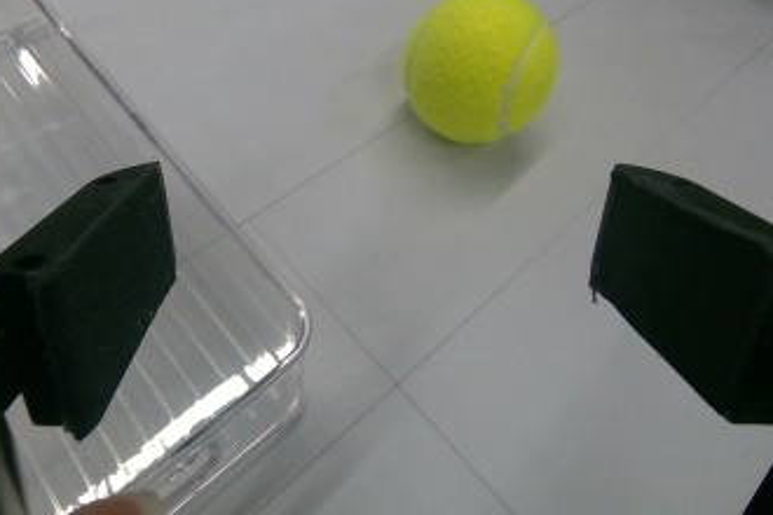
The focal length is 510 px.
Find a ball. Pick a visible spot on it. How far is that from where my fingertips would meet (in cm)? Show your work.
Where the fingertips would meet: at (373, 212), depth ≈ 10.8 cm
Ball: at (483, 62), depth ≈ 19.9 cm
Forward = object depth - fingertip depth = 19.9 - 10.8 = 9.1 cm
Right of the fingertips ≈ 4.7 cm
Down from the fingertips ≈ -6.3 cm
Straight-line distance = sqrt(forward^2 + right^2 + down^2) = sqrt(9.1^2 + 4.7^2 + (-6.3)^2) = 12.0 cm
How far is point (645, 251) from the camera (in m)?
0.084
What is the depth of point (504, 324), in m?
0.199
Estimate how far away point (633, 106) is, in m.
0.271
